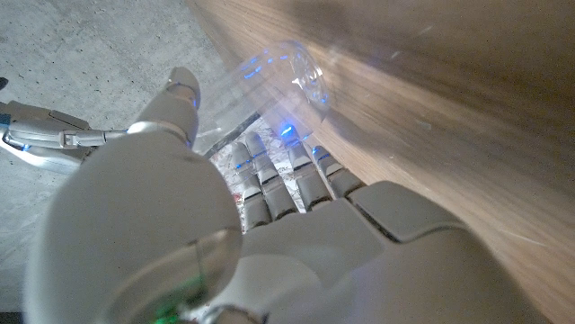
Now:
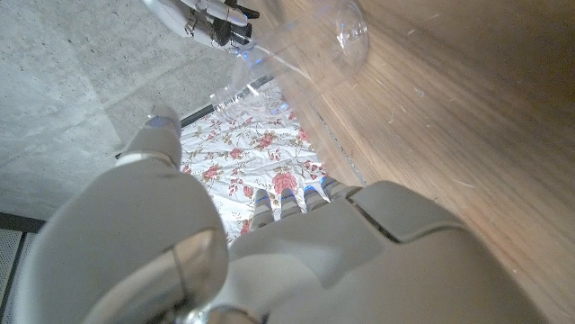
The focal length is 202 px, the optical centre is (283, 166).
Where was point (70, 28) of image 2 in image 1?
hidden
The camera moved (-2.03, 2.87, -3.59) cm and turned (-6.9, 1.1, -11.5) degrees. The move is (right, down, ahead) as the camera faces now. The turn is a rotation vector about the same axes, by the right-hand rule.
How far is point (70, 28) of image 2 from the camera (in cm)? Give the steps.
Same point in image 1: hidden, so can't triangulate
Depth: about 66.2 cm
